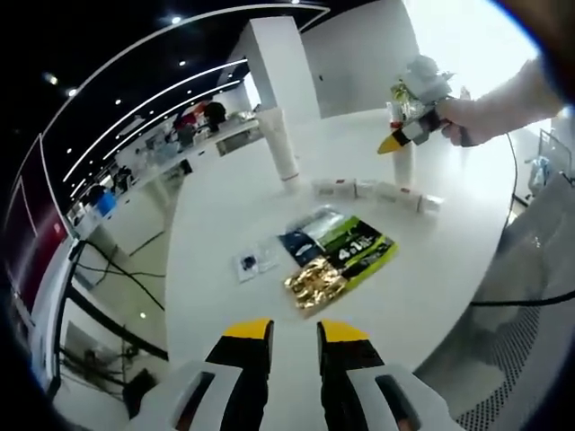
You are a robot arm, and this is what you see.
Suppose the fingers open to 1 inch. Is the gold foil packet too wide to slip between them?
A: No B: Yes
B: Yes
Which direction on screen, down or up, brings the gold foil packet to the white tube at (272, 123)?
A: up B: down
A: up
